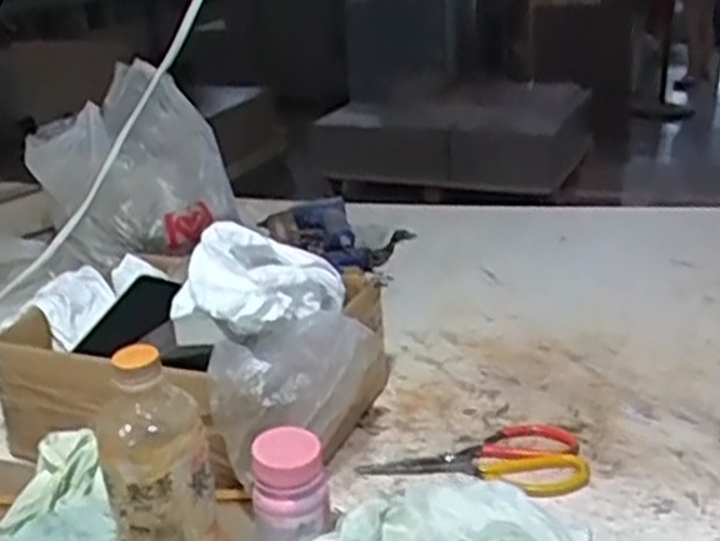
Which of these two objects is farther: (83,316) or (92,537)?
(83,316)

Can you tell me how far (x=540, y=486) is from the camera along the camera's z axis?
783 millimetres

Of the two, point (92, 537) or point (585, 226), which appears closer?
point (92, 537)

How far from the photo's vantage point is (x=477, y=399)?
0.924 metres

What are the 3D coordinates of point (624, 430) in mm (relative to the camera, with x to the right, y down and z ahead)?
(249, 151, 844)

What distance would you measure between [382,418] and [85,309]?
332 millimetres

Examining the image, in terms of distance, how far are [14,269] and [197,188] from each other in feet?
0.937

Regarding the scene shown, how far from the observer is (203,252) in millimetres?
857

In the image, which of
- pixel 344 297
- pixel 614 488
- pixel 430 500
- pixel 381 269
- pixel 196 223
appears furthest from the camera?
pixel 381 269

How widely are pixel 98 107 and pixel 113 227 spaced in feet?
0.605

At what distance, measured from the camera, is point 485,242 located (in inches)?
52.03

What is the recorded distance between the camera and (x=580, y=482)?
2.576 ft

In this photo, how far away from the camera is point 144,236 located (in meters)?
1.140

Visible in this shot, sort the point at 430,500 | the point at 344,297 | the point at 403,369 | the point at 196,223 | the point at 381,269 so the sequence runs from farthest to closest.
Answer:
the point at 381,269 > the point at 196,223 > the point at 403,369 > the point at 344,297 > the point at 430,500

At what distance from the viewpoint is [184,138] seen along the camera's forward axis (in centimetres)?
118.0

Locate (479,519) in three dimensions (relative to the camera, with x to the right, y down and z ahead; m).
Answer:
(0.082, 0.172, 0.618)

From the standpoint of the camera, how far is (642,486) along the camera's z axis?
0.764 metres

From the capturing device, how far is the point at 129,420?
0.580m

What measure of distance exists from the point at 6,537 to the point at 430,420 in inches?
15.85

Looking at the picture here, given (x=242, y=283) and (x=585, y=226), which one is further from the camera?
(x=585, y=226)

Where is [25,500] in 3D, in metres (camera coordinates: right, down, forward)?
(-0.276, 0.190, 0.740)

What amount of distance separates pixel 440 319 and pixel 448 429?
229 millimetres

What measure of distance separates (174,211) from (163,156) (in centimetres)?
8.7
